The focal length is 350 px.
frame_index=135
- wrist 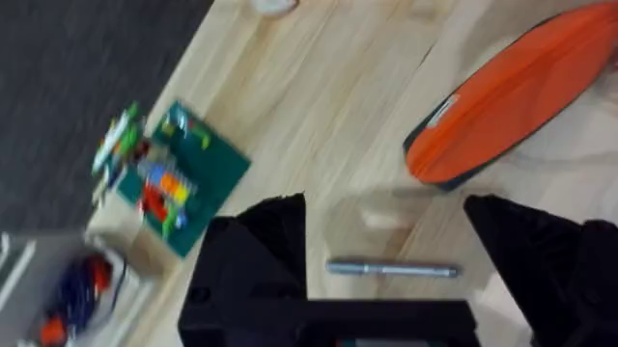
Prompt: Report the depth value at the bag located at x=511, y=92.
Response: Roughly 298 mm from the viewpoint.

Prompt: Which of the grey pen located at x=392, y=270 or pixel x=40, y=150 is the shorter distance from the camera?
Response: The grey pen located at x=392, y=270 is closer to the camera.

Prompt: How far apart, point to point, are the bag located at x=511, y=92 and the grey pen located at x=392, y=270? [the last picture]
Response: Roughly 212 mm in a straight line.

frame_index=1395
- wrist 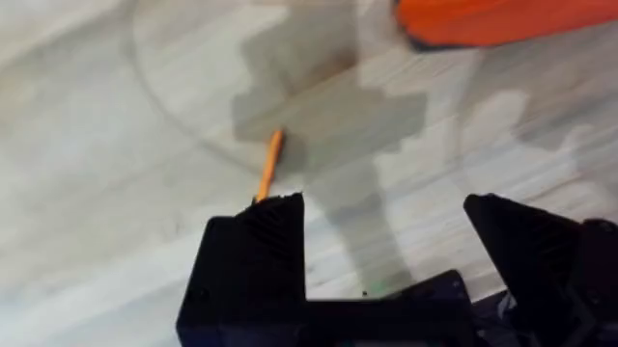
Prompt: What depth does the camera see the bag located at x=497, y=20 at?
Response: That's 257 mm.

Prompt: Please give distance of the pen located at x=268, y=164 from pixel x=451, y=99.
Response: My estimate is 195 mm.

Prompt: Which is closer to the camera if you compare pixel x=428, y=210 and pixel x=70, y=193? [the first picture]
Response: It's pixel x=428, y=210.

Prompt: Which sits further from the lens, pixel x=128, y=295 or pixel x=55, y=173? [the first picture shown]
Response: The farther one is pixel x=55, y=173.

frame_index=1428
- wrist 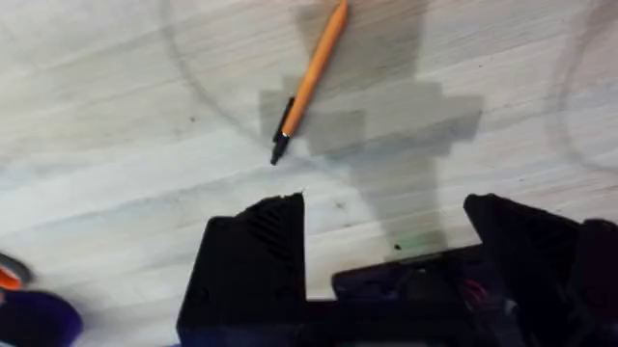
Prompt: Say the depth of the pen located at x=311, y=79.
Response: I'd estimate 283 mm.

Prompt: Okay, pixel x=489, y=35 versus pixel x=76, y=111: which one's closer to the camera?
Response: That's pixel x=489, y=35.

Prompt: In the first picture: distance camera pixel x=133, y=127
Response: 411 mm, roughly.

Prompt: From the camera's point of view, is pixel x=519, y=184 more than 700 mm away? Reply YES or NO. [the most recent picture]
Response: NO

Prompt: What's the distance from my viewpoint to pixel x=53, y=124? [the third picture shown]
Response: That's 321 mm.

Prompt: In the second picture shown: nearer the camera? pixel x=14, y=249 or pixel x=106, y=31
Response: It's pixel x=106, y=31.

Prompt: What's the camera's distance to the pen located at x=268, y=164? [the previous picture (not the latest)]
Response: Estimated at 355 mm.

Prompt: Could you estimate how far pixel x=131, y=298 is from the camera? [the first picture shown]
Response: 460 mm from the camera.

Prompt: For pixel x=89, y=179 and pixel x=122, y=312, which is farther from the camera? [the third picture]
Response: My answer is pixel x=122, y=312.

